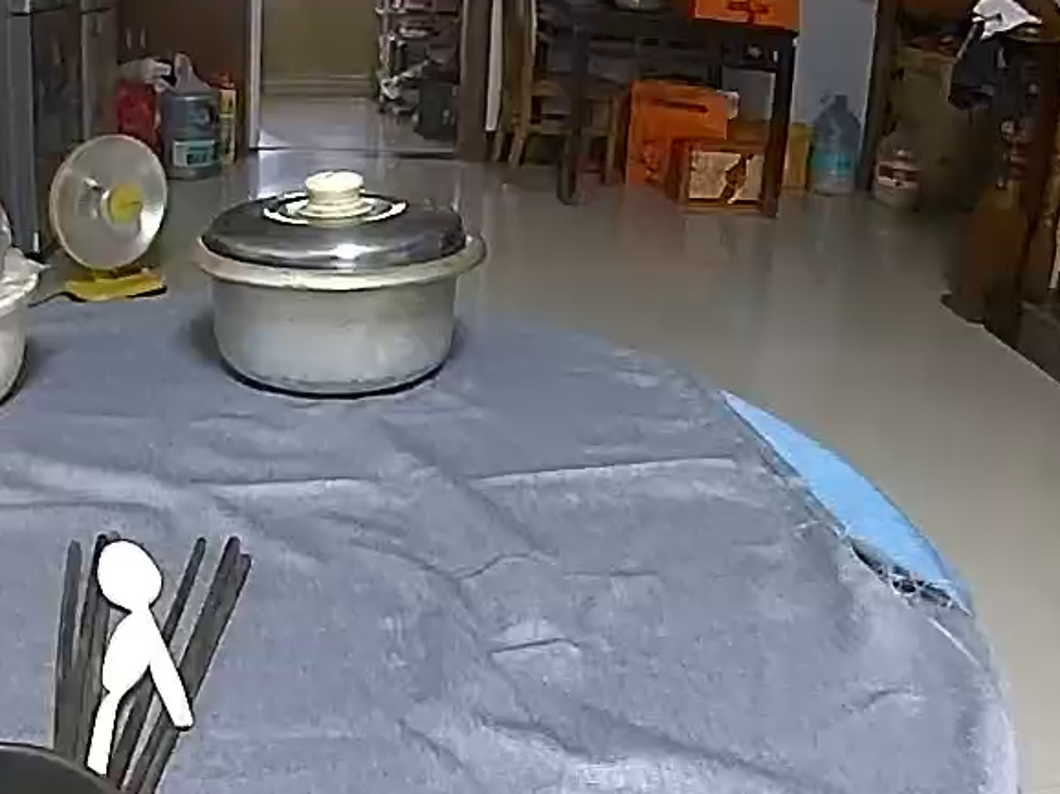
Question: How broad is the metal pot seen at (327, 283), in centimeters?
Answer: Around 19.3 centimeters

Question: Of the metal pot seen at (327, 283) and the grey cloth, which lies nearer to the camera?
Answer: The grey cloth

